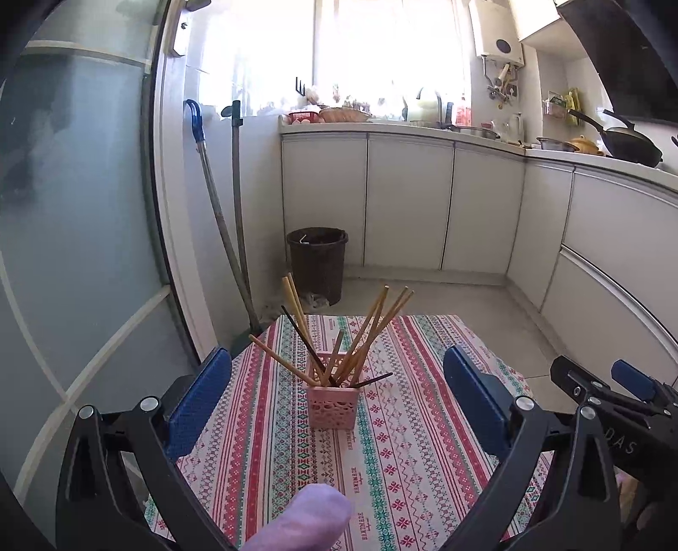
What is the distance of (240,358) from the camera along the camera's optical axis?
49.7 cm

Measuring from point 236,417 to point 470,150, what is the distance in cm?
130.6

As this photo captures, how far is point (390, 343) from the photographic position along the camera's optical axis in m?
0.53

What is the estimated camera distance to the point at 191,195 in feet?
1.74

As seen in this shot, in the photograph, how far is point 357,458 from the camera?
30.4 cm

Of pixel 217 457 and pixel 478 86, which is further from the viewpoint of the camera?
pixel 478 86

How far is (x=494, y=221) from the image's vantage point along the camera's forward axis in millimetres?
1134

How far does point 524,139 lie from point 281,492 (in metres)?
2.04

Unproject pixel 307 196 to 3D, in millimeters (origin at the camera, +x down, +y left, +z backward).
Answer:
(-385, 153, -1206)

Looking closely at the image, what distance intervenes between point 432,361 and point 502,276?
108.4cm

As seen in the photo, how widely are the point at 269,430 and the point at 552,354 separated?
42.93 inches

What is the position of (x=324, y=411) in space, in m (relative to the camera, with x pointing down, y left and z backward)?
(0.187, 0.020, -0.329)

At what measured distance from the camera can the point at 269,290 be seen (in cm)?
111.1

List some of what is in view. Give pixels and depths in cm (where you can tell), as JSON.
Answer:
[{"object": "patterned tablecloth", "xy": [406, 444], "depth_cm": 32.0}, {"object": "dark waste bin", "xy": [318, 263], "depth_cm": 103.6}, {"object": "glass door", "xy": [63, 233]}, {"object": "pink perforated holder", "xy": [333, 407], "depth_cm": 32.2}]

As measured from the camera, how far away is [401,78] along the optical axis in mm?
1386

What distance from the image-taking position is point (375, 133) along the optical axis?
1041mm

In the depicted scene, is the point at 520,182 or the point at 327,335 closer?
the point at 327,335
